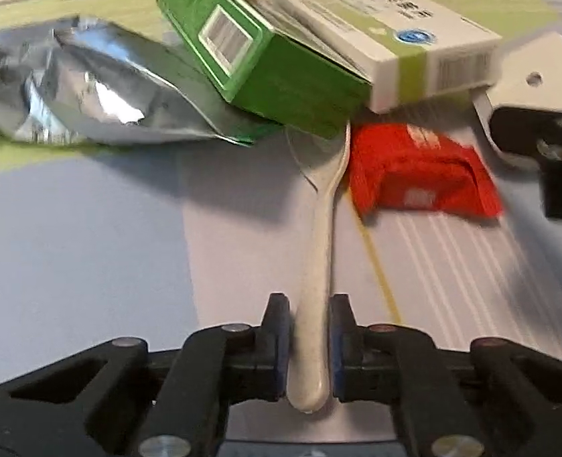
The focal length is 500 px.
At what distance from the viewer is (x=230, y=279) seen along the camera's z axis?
18.3 cm

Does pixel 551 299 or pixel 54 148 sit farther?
pixel 54 148

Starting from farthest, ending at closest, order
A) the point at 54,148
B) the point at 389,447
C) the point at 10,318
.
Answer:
the point at 54,148 → the point at 10,318 → the point at 389,447

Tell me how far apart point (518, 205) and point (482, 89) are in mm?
58

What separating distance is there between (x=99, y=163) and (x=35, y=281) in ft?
0.201

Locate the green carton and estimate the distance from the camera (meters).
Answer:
(255, 53), 0.161 meters

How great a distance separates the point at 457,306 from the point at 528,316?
0.031 metres

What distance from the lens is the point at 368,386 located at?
0.312 feet

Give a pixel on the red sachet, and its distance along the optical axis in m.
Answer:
[416,174], 0.190 m

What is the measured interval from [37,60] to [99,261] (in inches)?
3.39

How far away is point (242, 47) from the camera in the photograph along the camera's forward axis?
166 millimetres

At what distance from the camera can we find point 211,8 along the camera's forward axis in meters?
0.188

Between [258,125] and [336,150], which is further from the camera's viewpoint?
[336,150]

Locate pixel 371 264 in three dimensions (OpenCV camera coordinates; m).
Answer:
(0.034, 0.014, 0.188)

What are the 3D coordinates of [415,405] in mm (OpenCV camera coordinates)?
(21, 28, 74)

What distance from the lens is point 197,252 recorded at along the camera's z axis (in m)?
0.188

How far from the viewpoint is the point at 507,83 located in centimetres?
20.9

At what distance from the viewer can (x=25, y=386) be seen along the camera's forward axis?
0.079 m

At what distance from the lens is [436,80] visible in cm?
20.2
